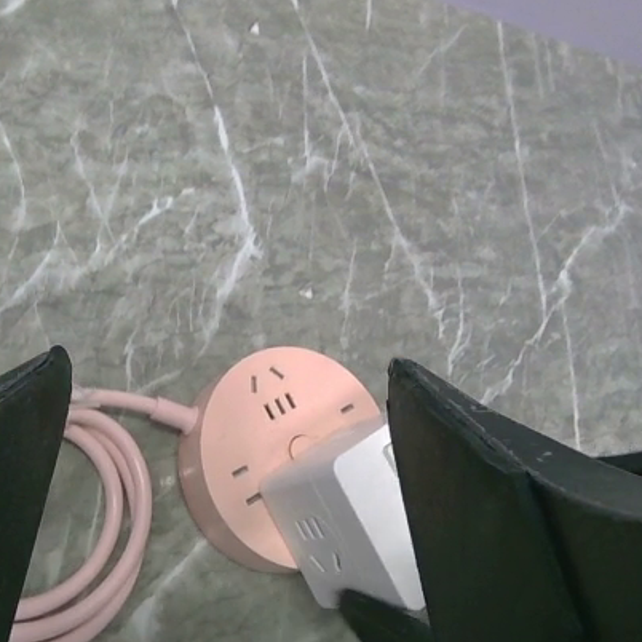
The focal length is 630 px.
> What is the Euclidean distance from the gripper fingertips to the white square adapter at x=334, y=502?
4 in
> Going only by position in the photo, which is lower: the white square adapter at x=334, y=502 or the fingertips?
the white square adapter at x=334, y=502
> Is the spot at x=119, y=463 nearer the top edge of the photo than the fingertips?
no
